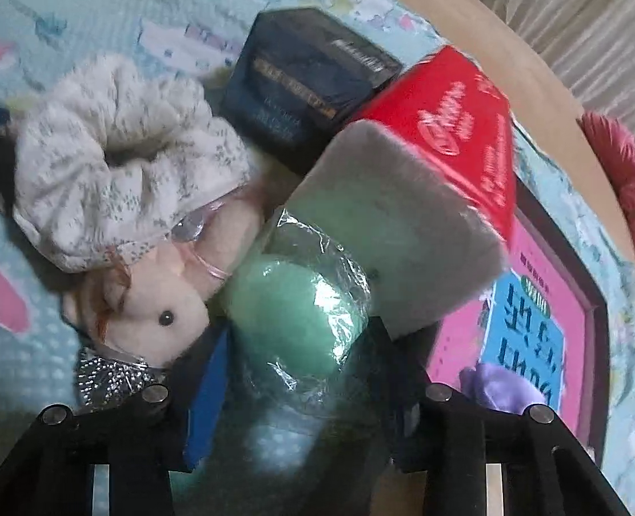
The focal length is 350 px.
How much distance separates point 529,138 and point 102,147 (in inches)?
20.94

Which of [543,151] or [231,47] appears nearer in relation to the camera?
[231,47]

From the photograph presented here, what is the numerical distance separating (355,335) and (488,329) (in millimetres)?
128

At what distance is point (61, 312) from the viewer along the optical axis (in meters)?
0.101

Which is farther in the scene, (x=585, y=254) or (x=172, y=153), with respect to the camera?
(x=585, y=254)

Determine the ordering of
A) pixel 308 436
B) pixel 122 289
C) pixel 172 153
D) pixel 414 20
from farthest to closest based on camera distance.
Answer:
pixel 414 20 → pixel 308 436 → pixel 172 153 → pixel 122 289

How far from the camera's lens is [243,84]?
0.555ft

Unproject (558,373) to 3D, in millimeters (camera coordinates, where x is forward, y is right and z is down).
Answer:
(224, 193, 95)

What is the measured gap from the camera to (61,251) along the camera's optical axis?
0.275ft

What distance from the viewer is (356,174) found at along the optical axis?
0.334 ft

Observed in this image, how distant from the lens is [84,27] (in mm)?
152

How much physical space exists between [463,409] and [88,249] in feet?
0.352

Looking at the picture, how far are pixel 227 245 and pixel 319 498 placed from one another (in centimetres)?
10.2

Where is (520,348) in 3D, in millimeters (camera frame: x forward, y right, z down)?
(208, 139, 64)

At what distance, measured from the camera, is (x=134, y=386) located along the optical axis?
94 millimetres

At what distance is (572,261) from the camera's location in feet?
0.895

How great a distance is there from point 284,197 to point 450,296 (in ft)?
0.330

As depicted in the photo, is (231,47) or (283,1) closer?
(231,47)

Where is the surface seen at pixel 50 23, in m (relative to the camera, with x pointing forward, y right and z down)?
(0.138, -0.169, -0.147)

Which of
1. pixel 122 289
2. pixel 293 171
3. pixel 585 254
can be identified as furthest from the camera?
pixel 585 254

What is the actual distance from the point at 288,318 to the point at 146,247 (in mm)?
47

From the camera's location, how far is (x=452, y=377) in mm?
169

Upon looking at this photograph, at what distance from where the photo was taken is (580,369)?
0.810 ft
